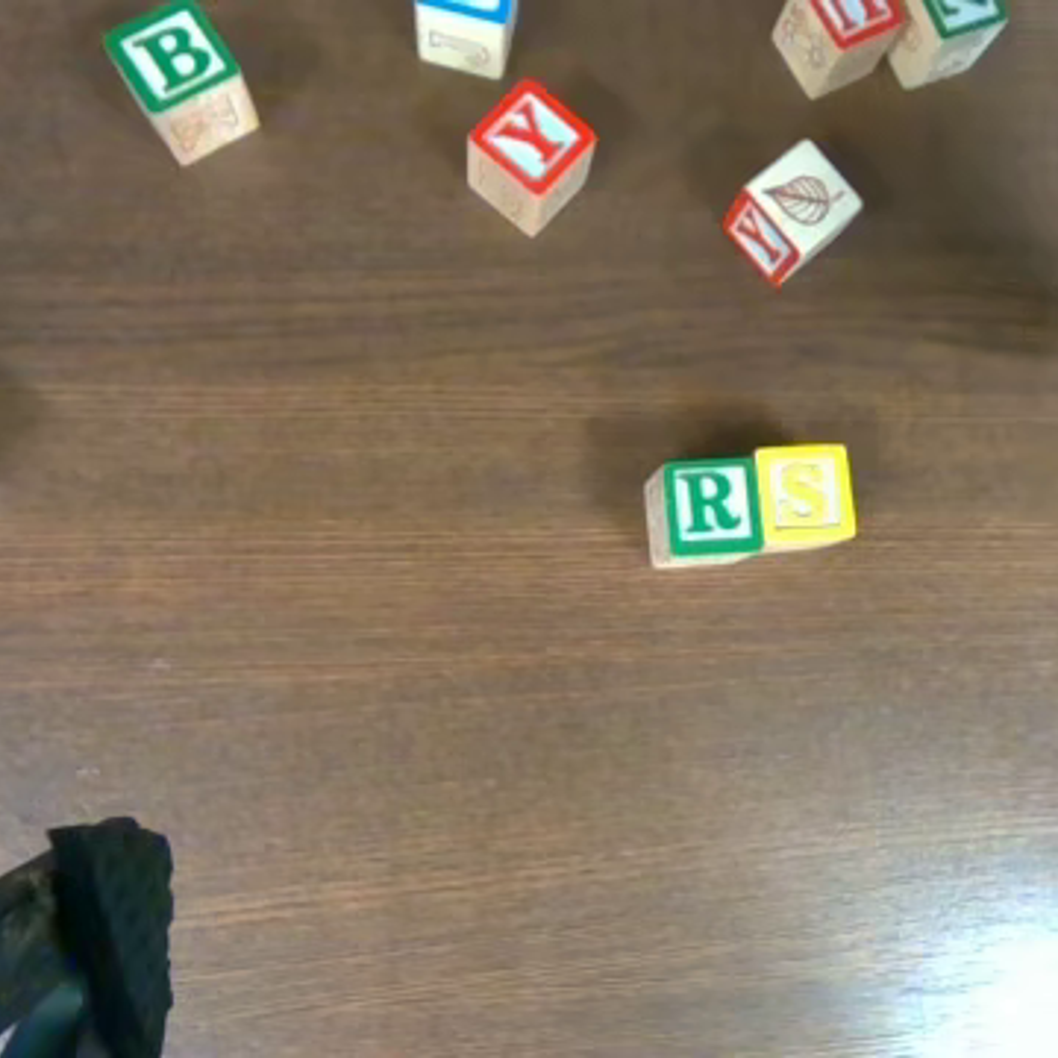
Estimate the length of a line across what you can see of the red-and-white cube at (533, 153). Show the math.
Real span ~ 3.8 cm
Edge pixels: (488, 199), (571, 116)
Apparent span = sqrt((571 - 488)**2 + (199 - 116)**2) = 117 px
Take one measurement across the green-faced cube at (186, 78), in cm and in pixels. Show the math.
Real span ~ 3.1 cm
Edge pixels: (142, 104), (231, 52)
Apparent span = sqrt((231 - 142)**2 + (104 - 52)**2) = 103 px
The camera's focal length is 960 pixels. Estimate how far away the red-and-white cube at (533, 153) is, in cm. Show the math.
Distance = focal length * real span / apparent span = 960 * 3.8 / 117 = 31.2 cm
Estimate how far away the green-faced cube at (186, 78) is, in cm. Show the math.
Distance = focal length * real span / apparent span = 960 * 3.1 / 103 = 28.9 cm
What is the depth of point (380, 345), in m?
0.316
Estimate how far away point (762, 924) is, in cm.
31.1
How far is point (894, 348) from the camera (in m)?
0.348
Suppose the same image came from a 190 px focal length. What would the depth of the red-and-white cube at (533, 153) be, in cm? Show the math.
Distance = focal length * real span / apparent span = 190 * 3.8 / 117 = 6.2 cm
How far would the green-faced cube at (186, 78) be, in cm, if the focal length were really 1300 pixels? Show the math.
Distance = focal length * real span / apparent span = 1300 * 3.1 / 103 = 39.1 cm
